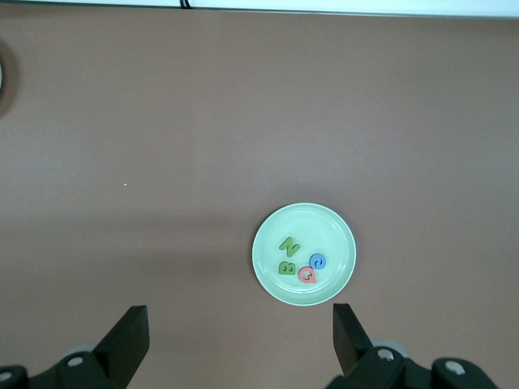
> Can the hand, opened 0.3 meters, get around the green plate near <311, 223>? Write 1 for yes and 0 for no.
1
